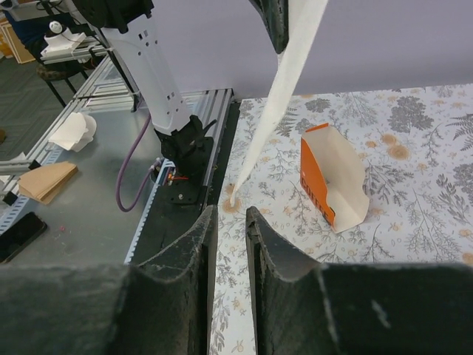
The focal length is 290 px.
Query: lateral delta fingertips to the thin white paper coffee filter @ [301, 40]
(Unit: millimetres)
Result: Lining my fingers up with the thin white paper coffee filter @ [301, 40] takes a sideways move of 32 millimeters to the right.
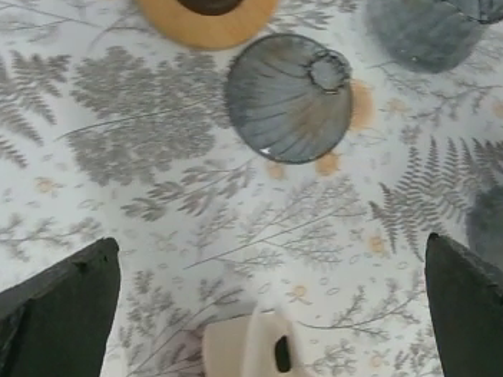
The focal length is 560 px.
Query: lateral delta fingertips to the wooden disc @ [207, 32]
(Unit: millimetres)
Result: Lining my fingers up with the wooden disc @ [207, 32] takes a sideways move of 52 millimeters to the left.
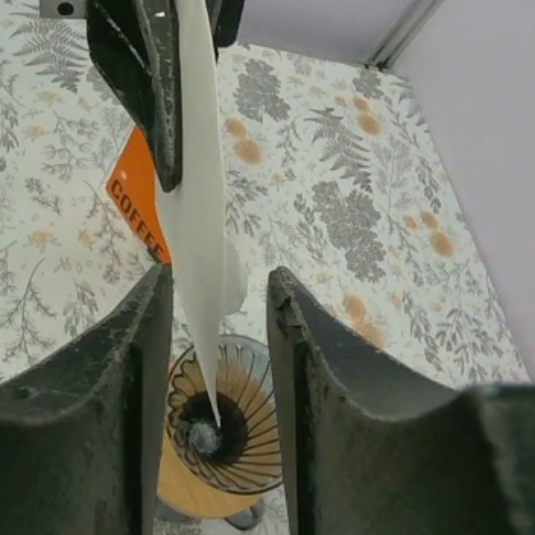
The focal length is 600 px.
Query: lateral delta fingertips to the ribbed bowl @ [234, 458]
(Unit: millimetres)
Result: Lining my fingers up with the ribbed bowl takes a sideways move of 9 millimeters to the right.
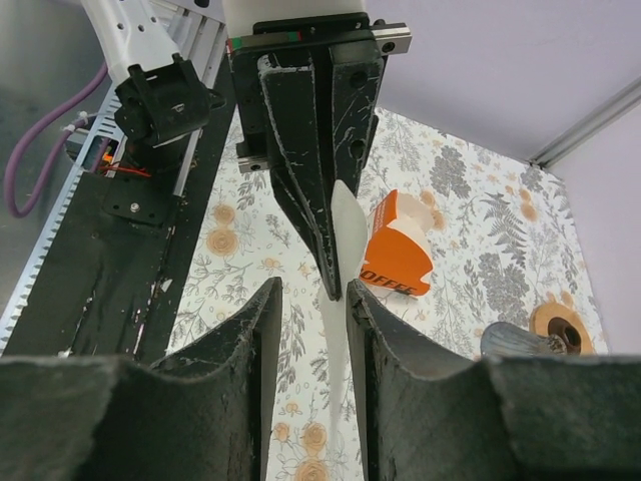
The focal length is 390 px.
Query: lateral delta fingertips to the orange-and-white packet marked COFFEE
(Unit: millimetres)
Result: Lining my fingers up with the orange-and-white packet marked COFFEE takes a sideways move of 103 millimeters to the right.
